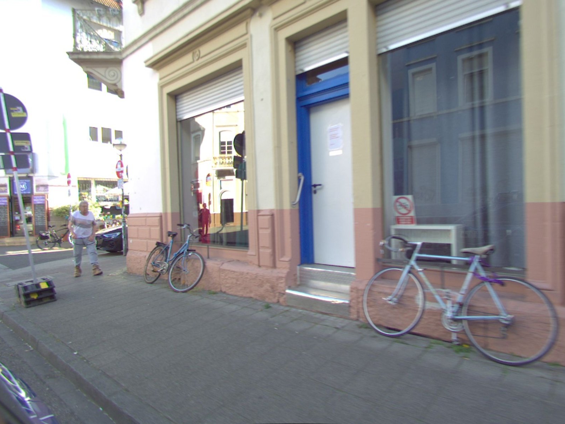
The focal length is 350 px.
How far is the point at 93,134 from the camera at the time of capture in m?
24.3

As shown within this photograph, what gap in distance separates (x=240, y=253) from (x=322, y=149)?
82.1 inches

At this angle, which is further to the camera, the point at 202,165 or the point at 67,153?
the point at 67,153

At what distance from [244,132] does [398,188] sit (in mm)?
2275

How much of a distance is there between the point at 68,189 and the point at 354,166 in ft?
50.6

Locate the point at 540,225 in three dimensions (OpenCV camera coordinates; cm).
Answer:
(206, 11, 273)

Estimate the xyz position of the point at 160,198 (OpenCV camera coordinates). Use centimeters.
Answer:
(-234, -26, 686)

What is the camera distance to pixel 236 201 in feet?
22.8

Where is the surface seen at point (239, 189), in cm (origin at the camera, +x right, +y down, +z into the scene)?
(-76, -38, 629)

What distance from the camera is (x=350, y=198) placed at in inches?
173

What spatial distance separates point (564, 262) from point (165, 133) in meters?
6.18

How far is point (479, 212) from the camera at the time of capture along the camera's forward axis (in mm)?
3597

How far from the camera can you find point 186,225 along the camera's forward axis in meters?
6.17

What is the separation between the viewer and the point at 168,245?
656 centimetres

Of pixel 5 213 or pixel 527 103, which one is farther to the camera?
pixel 5 213

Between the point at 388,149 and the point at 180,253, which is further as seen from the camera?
the point at 180,253

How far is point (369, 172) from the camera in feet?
12.4

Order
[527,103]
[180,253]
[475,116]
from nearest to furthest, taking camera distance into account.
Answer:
[527,103]
[475,116]
[180,253]

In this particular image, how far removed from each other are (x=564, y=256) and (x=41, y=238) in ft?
58.6

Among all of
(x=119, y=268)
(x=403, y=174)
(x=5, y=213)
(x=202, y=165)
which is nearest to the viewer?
(x=403, y=174)

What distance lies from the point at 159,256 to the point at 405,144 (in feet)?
15.8

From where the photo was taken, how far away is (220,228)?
649 cm

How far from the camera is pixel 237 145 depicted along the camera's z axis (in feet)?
31.2
